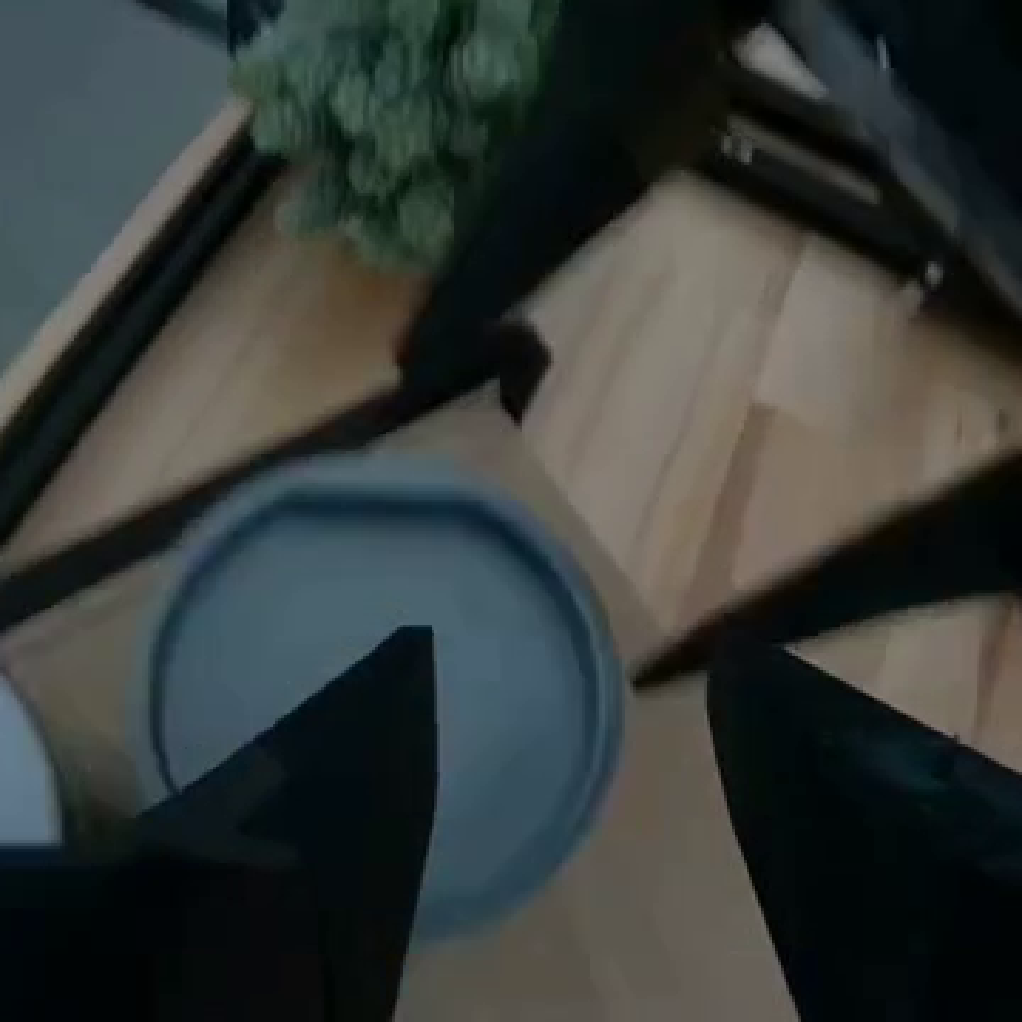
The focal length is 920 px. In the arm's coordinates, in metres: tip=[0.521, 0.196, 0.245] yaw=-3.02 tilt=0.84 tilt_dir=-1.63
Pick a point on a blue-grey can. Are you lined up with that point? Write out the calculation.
Blue-grey can: at (359, 583)
Going straight down, the gripper lands at: (553, 722)
Offset right in the image ≈ -0.028 m
Offset up in the image ≈ 0.018 m
Image right, in the arm's axes = (cos(yaw), sin(yaw)) = (cos(-3.02), sin(-3.02)) = (-0.993, -0.121)
Image up, in the arm's axes = (-sin(yaw), cos(yaw)) = (0.121, -0.993)
Move = offset right * image right + offset up * image up = -0.028 * (-0.993, -0.121) + 0.018 * (0.121, -0.993) = (0.030, -0.014) m
Target = tip + move = (0.521, 0.196) + (0.030, -0.014) = (0.551, 0.182) m
Distance to move = sqrt(0.030^2 + (-0.014)^2) = 0.033 m
Lined up (within 0.02 m)? 0.033 >= 0.02, so no
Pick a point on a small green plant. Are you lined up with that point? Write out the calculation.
Small green plant: at (401, 83)
Going straight down, the gripper lands at: (553, 722)
Offset right in the image ≈ -0.025 m
Offset up in the image ≈ 0.239 m
Image right, in the arm's axes = (cos(yaw), sin(yaw)) = (cos(-3.02), sin(-3.02)) = (-0.993, -0.121)
Image up, in the arm's axes = (-sin(yaw), cos(yaw)) = (0.121, -0.993)
Move = offset right * image right + offset up * image up = -0.025 * (-0.993, -0.121) + 0.239 * (0.121, -0.993) = (0.054, -0.234) m
Target = tip + move = (0.521, 0.196) + (0.054, -0.234) = (0.575, -0.038) m
Distance to move = sqrt(0.054^2 + (-0.234)^2) = 0.240 m
Lined up (within 0.02 m)? 0.240 >= 0.02, so no
